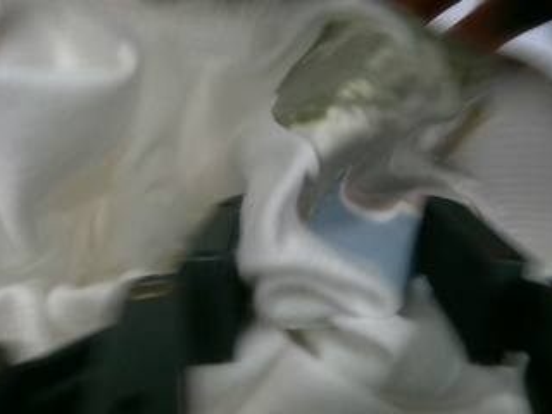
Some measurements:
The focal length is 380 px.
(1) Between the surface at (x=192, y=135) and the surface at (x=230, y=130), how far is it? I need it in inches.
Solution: 0.5
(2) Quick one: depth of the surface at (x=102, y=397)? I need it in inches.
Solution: 2.1
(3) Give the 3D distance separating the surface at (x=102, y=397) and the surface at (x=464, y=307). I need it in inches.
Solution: 2.7
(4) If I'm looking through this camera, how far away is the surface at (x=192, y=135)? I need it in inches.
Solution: 4.9
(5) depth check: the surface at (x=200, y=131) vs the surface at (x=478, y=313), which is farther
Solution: surface at (x=200, y=131)
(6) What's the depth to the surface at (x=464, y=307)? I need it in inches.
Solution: 3.1
